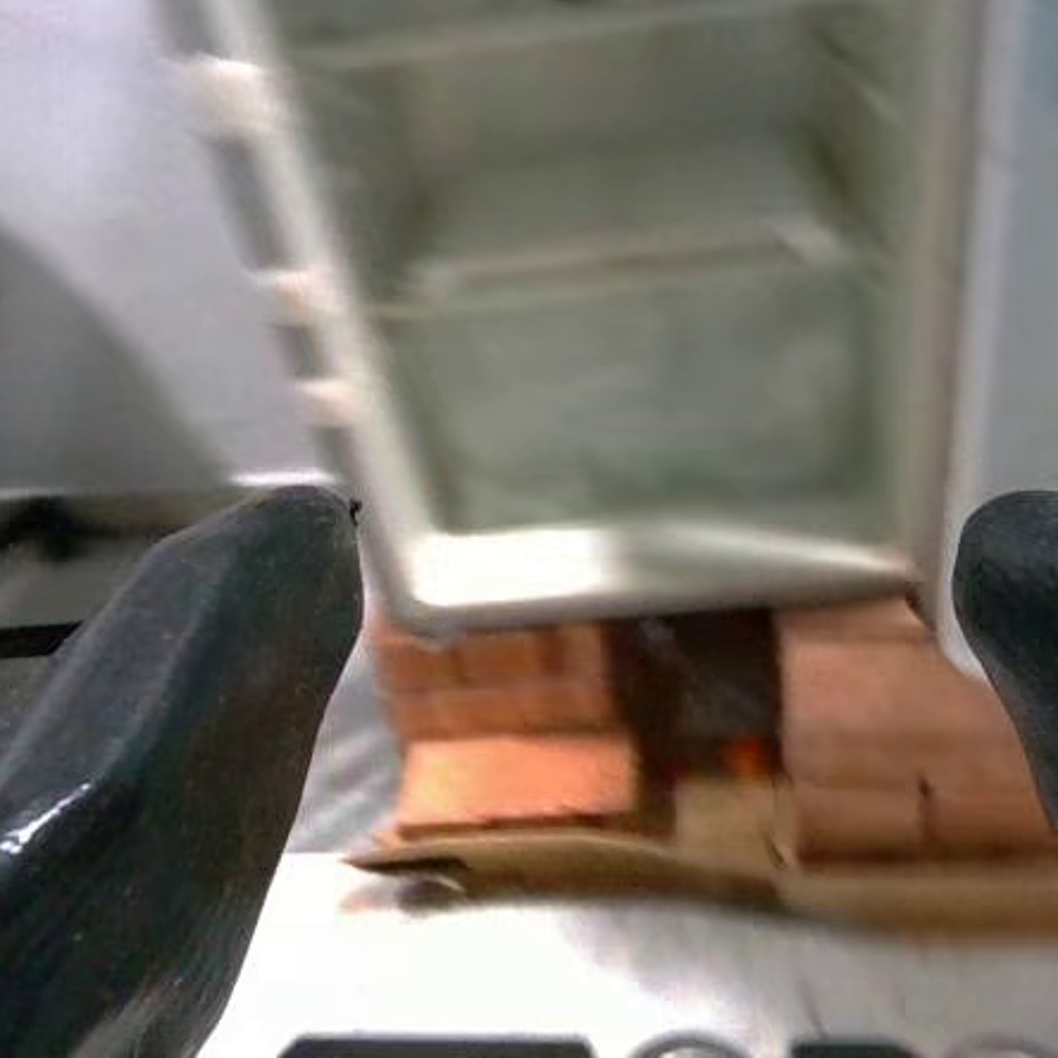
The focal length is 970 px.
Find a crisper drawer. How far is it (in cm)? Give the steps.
Pixel: (661, 389)
Edges: (415, 414), (868, 369)
Span in pixels = √((868 - 415)² + (414 - 369)²) = 455 px
Physical span ≈ 37.5 cm
Distance = focal length × physical span / span in pixels = 970 × 37.5 / 455 = 79.9 cm
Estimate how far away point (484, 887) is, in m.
0.857
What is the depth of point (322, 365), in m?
0.667
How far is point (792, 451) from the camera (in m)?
0.834
